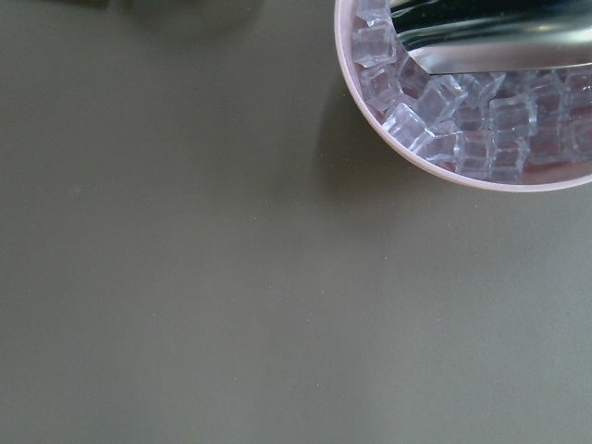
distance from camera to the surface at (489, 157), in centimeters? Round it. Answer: Roughly 27 cm from the viewpoint.
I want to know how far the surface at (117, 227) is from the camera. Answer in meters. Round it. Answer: Roughly 0.36 m from the viewpoint.
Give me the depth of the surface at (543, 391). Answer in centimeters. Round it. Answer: 30 cm, roughly.
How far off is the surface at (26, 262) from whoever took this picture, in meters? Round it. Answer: Maybe 0.37 m.
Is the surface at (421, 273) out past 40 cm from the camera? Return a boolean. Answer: False
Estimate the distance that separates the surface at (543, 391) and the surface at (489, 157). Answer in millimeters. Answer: Just about 172 mm.
